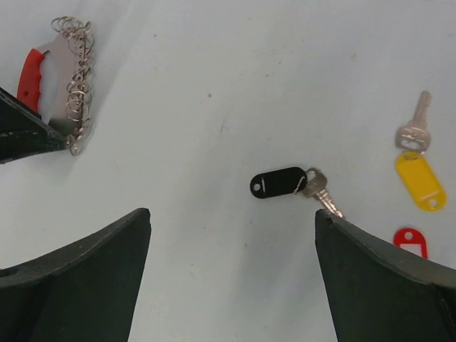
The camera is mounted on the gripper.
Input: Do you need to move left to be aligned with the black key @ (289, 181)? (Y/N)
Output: N
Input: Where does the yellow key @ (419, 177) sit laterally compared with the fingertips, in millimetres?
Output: right 143 millimeters
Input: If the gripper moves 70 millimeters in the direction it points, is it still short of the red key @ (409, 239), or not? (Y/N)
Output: N
